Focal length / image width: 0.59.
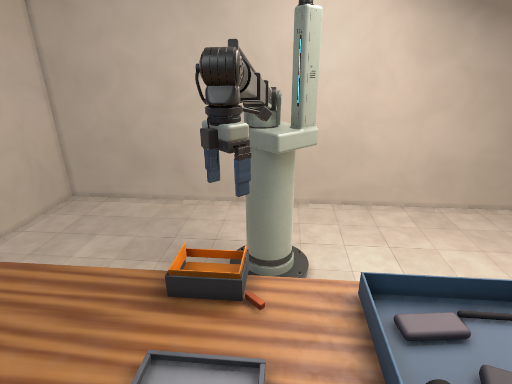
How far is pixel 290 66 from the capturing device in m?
2.40

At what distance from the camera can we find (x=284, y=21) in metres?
2.30

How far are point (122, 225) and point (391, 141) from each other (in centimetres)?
226.3

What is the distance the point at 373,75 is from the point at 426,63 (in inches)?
14.95

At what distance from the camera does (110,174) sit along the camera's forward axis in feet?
9.53

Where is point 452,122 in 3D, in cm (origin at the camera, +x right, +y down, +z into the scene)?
(154.1, -54.5, 243.6)

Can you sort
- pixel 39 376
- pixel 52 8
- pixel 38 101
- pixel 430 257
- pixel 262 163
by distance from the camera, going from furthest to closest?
pixel 38 101 > pixel 52 8 > pixel 430 257 > pixel 262 163 > pixel 39 376

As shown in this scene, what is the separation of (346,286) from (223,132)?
0.40m

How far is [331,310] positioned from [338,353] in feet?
0.31

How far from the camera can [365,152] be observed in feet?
8.50

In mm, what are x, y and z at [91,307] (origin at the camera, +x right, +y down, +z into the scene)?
(-311, 219, 588)

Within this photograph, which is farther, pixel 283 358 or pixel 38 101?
pixel 38 101

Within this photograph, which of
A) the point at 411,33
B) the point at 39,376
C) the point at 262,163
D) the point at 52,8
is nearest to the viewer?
the point at 39,376

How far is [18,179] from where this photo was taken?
241.4cm

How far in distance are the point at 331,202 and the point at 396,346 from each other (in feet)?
7.68

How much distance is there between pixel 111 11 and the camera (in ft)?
7.84

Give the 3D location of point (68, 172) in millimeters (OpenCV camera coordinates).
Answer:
(-1775, -185, 2940)

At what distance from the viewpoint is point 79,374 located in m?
0.46

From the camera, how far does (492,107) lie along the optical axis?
2.37 meters

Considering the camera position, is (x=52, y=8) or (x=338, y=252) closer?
(x=338, y=252)

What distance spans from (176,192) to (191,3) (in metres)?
1.55

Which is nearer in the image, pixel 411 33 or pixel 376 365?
pixel 376 365

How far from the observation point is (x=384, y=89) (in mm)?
2398
